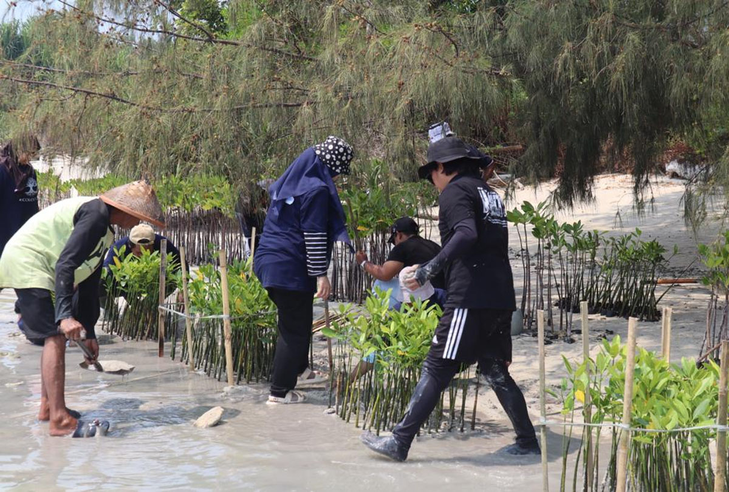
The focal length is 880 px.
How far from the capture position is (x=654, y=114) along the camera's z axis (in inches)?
238

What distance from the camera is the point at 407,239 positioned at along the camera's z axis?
4.84 meters

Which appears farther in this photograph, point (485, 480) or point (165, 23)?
point (165, 23)

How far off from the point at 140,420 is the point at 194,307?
1028 mm

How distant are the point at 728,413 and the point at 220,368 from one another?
3.16 m

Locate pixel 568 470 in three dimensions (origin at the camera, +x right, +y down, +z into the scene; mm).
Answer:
(867, 956, 3756)

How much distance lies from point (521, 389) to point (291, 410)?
1.33m

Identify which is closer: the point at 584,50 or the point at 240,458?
the point at 240,458

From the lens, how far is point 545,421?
301cm

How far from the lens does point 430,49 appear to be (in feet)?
16.4

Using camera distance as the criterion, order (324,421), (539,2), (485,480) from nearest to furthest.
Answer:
(485,480)
(324,421)
(539,2)

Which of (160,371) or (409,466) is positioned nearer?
(409,466)

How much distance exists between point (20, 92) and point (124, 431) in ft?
8.94

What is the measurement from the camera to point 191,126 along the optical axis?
5.79 meters

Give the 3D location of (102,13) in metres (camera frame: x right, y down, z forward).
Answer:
(-1.71, -1.52, 5.77)

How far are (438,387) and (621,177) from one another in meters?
11.6

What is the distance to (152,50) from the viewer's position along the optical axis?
586 centimetres

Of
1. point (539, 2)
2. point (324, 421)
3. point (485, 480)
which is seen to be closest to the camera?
point (485, 480)

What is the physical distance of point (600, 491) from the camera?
350cm

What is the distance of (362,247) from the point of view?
7.25m

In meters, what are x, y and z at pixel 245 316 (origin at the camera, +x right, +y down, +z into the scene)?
(-0.69, 0.41, 5.16)

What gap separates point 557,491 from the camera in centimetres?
351

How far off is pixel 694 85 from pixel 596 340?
174 centimetres
